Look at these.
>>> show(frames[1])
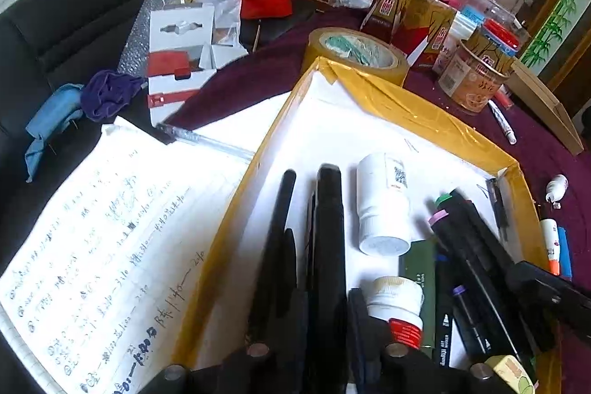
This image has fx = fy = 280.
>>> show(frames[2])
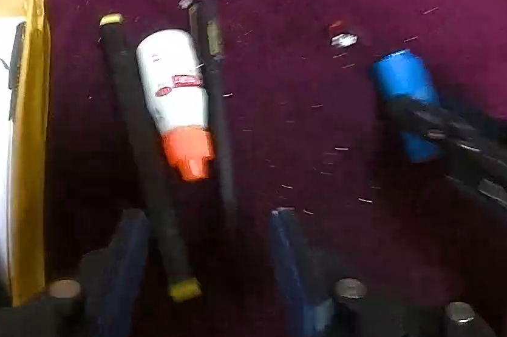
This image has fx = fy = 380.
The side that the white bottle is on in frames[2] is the left.
